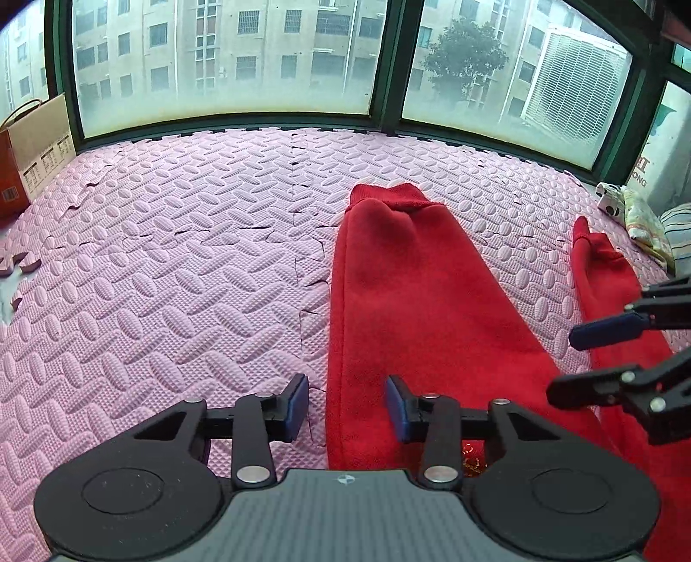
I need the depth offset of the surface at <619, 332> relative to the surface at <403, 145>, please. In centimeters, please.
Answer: -30.3
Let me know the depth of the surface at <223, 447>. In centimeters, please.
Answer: 14.2
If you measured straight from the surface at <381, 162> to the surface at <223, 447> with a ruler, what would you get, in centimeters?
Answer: 37.4
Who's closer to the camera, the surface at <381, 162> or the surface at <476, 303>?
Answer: surface at <476, 303>
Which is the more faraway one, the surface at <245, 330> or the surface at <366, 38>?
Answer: surface at <366, 38>
